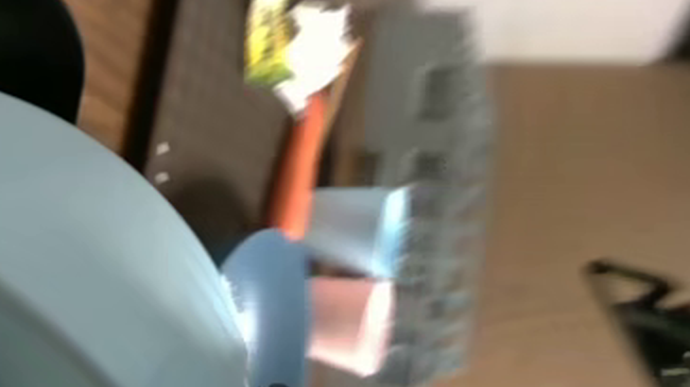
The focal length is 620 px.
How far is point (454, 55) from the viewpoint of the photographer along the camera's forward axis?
27.26 inches

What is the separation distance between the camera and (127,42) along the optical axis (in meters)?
0.290

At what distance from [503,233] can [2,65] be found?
1044 mm

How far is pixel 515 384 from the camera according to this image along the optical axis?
110.8cm

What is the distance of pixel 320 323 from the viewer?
484 mm

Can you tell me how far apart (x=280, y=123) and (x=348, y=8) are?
0.200 m

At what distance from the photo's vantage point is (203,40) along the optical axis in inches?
13.99

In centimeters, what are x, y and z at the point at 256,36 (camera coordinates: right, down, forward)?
(-6.1, -10.6, 41.1)

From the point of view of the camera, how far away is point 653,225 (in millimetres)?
1115

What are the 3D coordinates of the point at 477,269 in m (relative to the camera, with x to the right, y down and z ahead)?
(0.232, 0.137, 1.159)

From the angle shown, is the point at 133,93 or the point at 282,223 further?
the point at 282,223

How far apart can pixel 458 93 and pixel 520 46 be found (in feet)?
1.602

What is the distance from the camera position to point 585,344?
1099 millimetres

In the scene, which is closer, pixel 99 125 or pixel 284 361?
pixel 99 125

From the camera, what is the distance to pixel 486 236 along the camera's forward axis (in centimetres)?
116.9

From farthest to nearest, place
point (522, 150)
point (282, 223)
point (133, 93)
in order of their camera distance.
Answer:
point (522, 150)
point (282, 223)
point (133, 93)

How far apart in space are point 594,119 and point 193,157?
0.969 meters

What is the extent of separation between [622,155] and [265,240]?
0.940 meters

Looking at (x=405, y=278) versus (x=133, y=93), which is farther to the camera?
(x=405, y=278)

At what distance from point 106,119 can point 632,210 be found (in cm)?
103.3

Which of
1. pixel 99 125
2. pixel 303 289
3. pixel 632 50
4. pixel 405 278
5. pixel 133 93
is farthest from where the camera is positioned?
pixel 632 50

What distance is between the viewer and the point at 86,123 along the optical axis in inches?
10.48

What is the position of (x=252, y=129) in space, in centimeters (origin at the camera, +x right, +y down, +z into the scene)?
(-6.7, -4.6, 43.3)
